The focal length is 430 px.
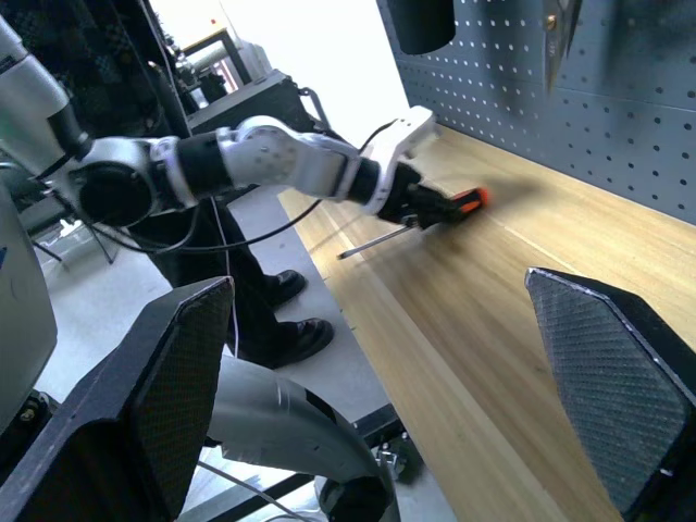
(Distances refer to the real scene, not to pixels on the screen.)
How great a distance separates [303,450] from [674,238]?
0.43 m

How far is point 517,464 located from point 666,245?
22.7 centimetres

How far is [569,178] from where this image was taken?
46.7 cm

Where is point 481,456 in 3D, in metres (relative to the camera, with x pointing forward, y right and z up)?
(0.275, 0.089, -0.127)

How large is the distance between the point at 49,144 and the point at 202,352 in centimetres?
35.6

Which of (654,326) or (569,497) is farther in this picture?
(569,497)

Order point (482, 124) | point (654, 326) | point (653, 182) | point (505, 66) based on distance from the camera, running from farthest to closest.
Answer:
point (482, 124) > point (505, 66) > point (653, 182) > point (654, 326)

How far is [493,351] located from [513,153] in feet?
1.09

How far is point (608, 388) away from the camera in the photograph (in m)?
0.07

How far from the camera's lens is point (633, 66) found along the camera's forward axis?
1.129 ft

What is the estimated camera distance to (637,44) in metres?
0.33

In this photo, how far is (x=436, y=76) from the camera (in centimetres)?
66.7

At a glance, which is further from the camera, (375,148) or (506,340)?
(375,148)

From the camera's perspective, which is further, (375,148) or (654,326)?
(375,148)

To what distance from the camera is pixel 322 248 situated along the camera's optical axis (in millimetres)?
559

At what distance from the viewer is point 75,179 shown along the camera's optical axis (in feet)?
1.19

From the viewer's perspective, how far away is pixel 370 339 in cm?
40.0

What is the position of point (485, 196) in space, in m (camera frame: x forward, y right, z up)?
(0.496, 0.165, 0.073)

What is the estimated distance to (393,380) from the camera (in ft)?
1.16

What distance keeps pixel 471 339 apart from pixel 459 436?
0.282 ft

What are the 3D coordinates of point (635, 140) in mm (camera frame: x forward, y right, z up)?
(382, 263, 107)

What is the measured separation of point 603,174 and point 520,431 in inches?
11.64

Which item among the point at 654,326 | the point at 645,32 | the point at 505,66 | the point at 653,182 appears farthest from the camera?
the point at 505,66
